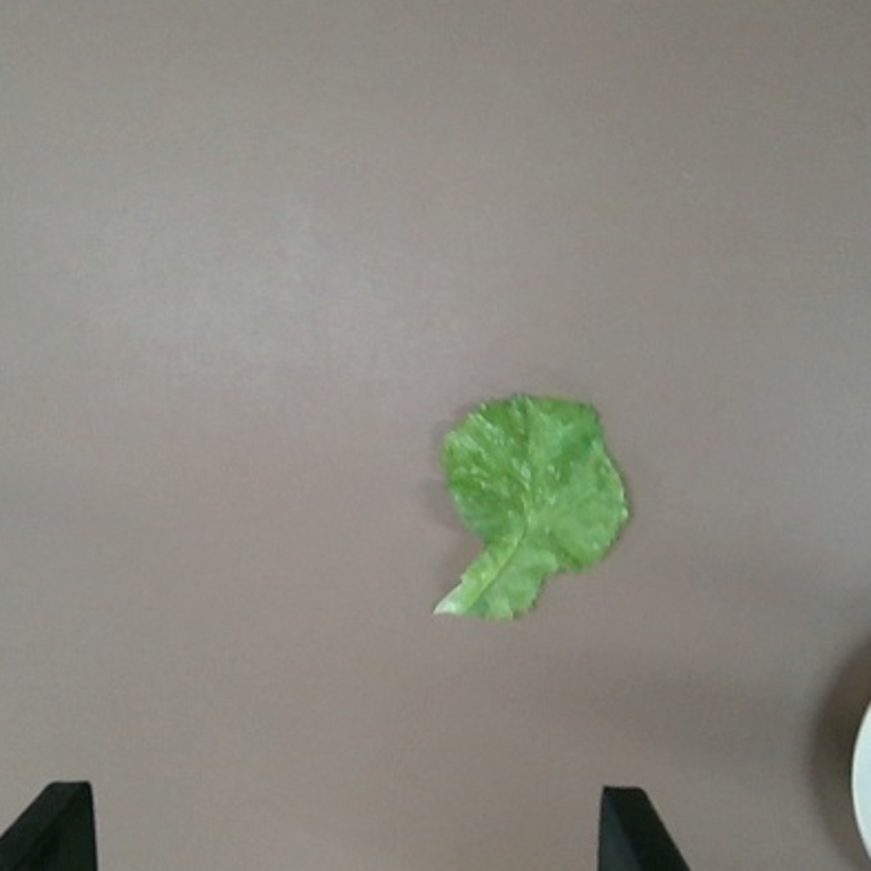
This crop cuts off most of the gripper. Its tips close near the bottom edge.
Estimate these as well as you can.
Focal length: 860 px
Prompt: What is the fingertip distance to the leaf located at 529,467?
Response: The leaf located at 529,467 is 43.2 cm away.

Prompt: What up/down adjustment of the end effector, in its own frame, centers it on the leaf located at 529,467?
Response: Move the gripper 5.5 cm up.

